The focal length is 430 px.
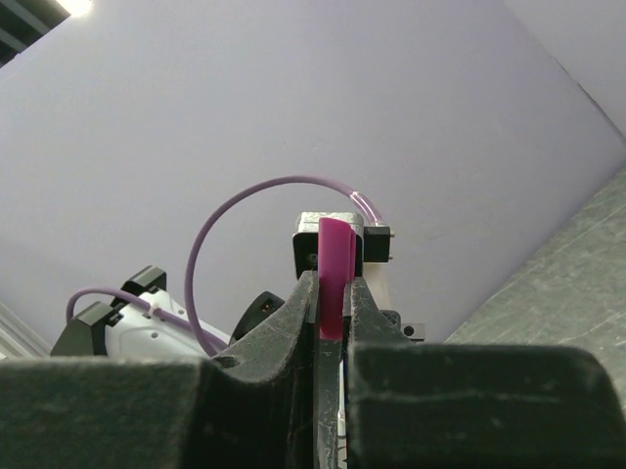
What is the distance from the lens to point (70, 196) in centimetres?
78.0

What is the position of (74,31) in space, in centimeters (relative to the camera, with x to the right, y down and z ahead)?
(-40.3, -34.6, 76.1)

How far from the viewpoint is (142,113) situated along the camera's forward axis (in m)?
0.764

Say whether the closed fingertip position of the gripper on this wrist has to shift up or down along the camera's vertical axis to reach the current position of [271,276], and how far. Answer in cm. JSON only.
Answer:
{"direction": "down", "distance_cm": 5.6}

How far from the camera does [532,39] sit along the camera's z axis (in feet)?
2.390

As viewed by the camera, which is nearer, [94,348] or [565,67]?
[94,348]

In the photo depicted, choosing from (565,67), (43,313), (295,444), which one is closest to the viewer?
(295,444)

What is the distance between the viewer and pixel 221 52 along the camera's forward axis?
0.751m

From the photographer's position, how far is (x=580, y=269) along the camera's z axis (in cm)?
58.2

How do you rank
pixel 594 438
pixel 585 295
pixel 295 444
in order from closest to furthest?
pixel 594 438 < pixel 295 444 < pixel 585 295

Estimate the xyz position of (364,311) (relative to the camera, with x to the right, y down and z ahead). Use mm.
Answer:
(13, 19, 106)

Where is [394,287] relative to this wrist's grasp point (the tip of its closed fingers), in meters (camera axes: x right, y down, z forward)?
(0.141, 0.079, 0.617)

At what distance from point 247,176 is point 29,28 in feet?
7.608

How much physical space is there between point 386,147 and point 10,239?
0.679 meters

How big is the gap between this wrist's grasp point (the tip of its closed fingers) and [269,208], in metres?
0.624

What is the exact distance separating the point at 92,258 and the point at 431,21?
732 millimetres

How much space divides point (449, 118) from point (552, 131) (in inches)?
7.69

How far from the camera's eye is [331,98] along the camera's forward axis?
749mm

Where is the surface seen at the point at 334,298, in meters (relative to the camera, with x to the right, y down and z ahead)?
(0.008, 0.022, 0.145)

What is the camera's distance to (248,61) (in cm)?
75.0

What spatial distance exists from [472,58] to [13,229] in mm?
865

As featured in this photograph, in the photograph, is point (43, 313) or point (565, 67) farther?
point (43, 313)

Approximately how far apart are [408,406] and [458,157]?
2.538 feet

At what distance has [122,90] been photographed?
2.503ft

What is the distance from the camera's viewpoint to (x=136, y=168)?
30.36 inches

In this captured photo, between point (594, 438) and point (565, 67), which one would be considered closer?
point (594, 438)

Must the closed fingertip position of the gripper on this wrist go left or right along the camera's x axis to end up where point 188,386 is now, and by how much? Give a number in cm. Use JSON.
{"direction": "left", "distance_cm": 2.2}
